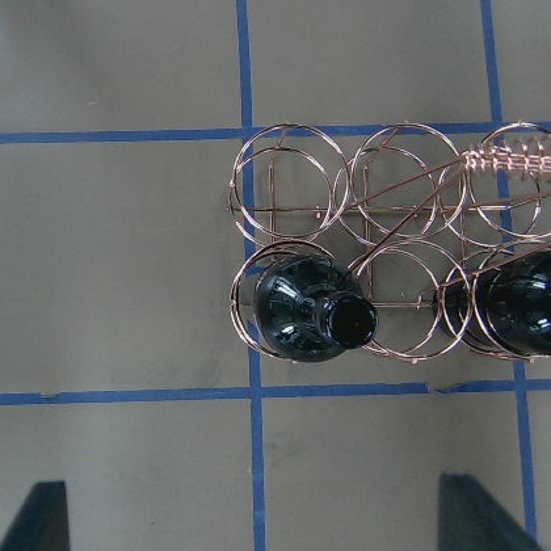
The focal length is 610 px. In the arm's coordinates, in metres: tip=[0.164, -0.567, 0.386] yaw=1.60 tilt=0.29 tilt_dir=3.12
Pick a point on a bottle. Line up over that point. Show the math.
Bottle: pixel (293, 291)
Going straight down, the gripper lands at: (214, 407)
Gap right in the picture ≈ 0.047 m
Gap up in the picture ≈ 0.079 m
Picture right, in the arm's axes = (cos(yaw), sin(yaw)) = (cos(1.60), sin(1.60)) = (-0.029, 1.000)
Picture up, in the arm's axes = (-sin(yaw), cos(yaw)) = (-1.000, -0.029)
Move = gap right × picture right + gap up × picture up = 0.047 × (-0.029, 1.000) + 0.079 × (-1.000, -0.029) = (-0.080, 0.045) m
Goal = tip + move = (0.164, -0.567) + (-0.080, 0.045) = (0.084, -0.522) m
Length of the move = √((-0.080)² + 0.045²) = 0.092 m
Lined up already (within 0.02 m)? 0.092 ≥ 0.02, so no
